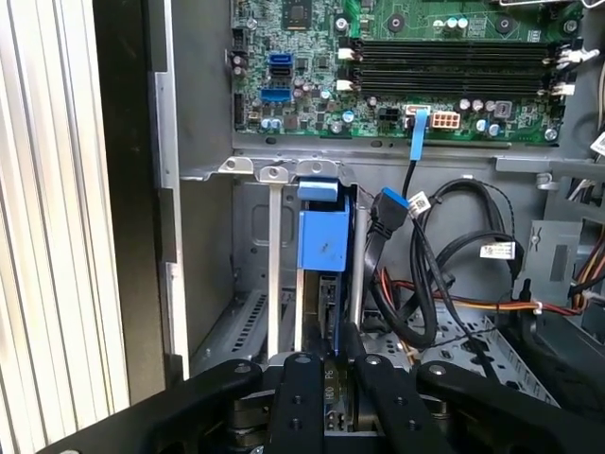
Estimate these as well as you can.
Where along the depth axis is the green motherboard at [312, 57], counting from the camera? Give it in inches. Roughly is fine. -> 11
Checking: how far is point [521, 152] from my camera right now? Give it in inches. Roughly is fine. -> 11
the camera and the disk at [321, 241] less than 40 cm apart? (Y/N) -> Y.
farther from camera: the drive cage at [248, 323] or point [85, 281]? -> point [85, 281]
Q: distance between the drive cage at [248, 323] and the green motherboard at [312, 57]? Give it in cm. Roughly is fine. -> 20
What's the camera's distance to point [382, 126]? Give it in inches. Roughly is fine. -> 11
